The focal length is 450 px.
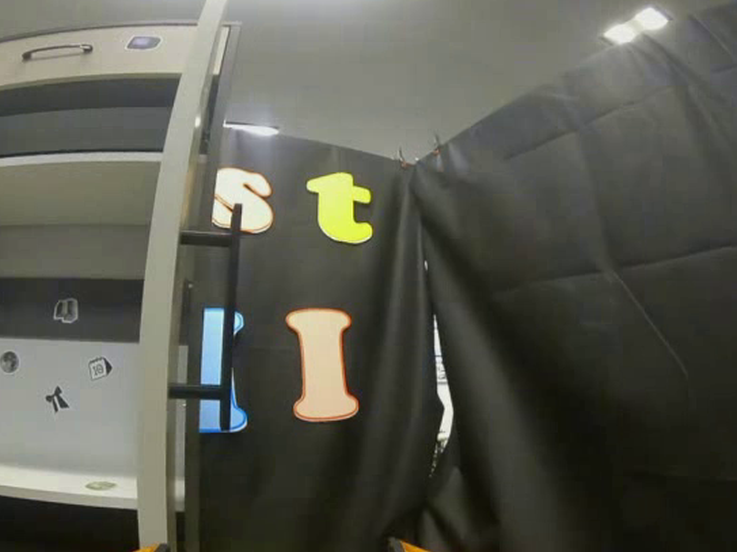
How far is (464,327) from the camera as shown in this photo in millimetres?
1041

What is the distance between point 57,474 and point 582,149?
3.771 ft

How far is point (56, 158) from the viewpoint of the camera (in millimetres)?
445

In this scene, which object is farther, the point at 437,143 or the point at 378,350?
the point at 437,143

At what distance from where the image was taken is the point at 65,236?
65.7 centimetres

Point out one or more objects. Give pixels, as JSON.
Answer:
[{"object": "dark bar handle", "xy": [230, 309]}]

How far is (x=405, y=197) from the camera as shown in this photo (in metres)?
1.355

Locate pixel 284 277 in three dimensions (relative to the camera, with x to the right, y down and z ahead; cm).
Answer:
(-20.6, 0.2, 106.0)

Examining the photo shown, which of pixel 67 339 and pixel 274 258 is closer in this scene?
pixel 67 339

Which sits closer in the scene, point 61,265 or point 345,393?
point 61,265

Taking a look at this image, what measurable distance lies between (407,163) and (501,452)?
1064mm

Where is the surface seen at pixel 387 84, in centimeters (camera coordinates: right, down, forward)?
(11.4, -86.4, 157.2)

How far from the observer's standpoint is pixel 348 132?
1485mm

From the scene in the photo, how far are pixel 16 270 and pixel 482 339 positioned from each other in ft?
3.258

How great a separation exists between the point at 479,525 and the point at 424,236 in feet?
2.898

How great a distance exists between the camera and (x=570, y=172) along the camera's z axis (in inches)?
33.44

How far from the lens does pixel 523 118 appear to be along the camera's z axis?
3.317ft

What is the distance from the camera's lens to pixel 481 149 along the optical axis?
1130mm
